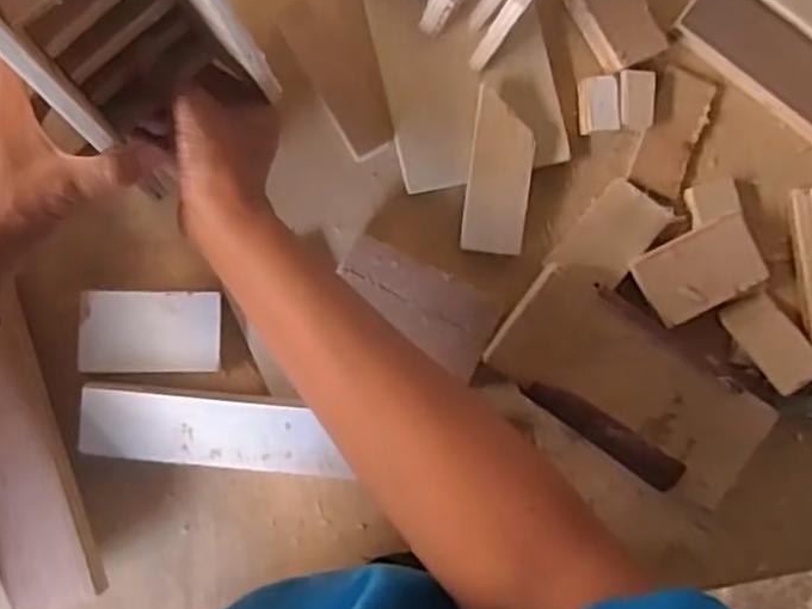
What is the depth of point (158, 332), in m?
0.425
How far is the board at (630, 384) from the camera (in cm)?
42.0
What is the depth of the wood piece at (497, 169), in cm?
43.1
